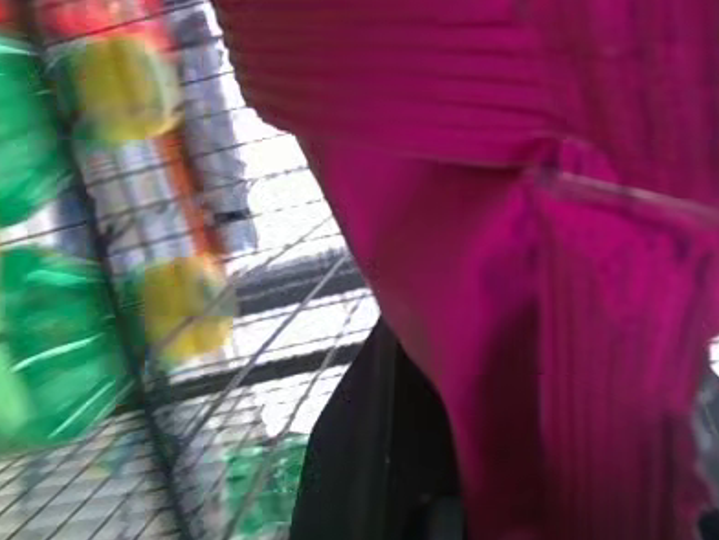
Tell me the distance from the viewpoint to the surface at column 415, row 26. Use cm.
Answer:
The depth is 6.1 centimeters.
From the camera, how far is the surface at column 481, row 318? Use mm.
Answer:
The surface at column 481, row 318 sits about 64 millimeters away.
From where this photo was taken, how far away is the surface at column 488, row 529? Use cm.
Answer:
6.8 centimeters, roughly.
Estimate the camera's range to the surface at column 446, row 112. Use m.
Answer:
That's 0.062 meters.
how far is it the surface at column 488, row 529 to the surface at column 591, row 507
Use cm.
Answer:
1.1 centimeters or so.
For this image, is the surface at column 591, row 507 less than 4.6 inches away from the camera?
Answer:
yes
